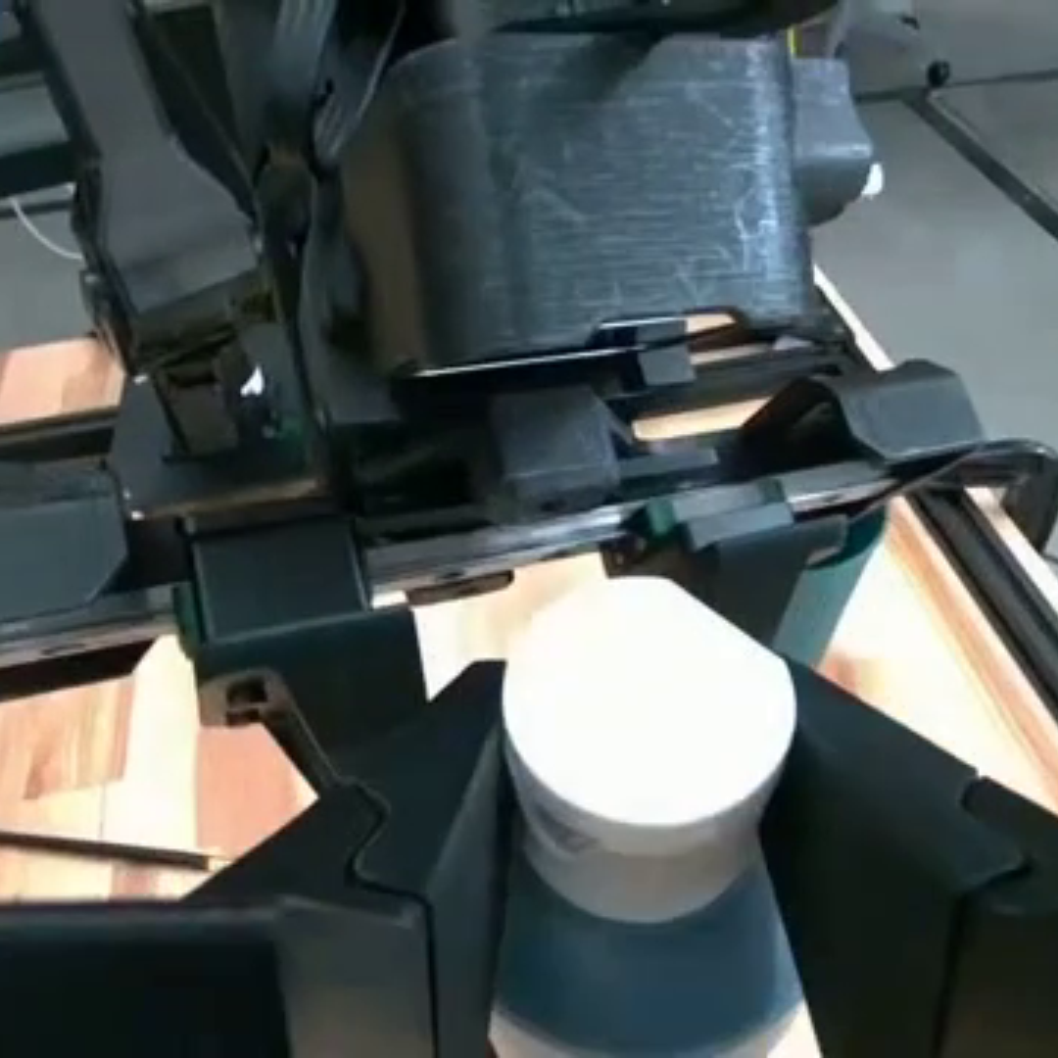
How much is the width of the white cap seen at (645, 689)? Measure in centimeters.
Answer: Roughly 2.4 cm
